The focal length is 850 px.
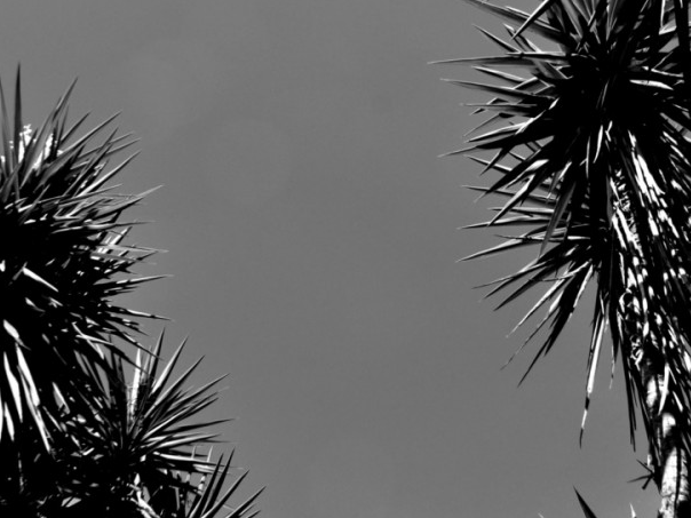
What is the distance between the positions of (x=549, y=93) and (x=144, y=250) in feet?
13.0

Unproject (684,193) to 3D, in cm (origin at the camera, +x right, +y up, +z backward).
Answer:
(252, 48, -610)

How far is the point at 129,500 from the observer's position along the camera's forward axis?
8.53 meters

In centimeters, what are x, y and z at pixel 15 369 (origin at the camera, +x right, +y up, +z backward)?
(-260, -87, -723)

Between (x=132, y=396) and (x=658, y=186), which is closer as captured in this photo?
(x=658, y=186)

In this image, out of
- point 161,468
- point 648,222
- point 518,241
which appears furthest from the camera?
point 161,468

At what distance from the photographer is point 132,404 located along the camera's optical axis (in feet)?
31.2

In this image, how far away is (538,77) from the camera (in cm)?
633

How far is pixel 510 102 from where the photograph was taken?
6568 mm

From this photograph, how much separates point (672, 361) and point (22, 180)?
5.69m

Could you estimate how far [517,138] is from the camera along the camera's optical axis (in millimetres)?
6461

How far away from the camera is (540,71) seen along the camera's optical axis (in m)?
6.31

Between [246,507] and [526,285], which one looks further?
[246,507]

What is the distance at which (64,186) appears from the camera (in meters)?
8.22

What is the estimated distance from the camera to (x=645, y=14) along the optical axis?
5866 millimetres

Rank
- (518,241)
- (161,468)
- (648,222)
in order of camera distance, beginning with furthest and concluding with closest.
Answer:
(161,468) → (518,241) → (648,222)

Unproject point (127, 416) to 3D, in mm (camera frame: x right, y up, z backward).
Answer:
(-2218, -1609, -9275)

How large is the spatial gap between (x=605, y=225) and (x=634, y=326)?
76 cm

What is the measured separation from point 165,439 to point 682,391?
18.2 ft

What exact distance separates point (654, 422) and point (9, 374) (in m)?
4.81

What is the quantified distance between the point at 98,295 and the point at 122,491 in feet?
6.53

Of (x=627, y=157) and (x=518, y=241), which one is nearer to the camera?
(x=627, y=157)

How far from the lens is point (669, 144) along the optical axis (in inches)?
240
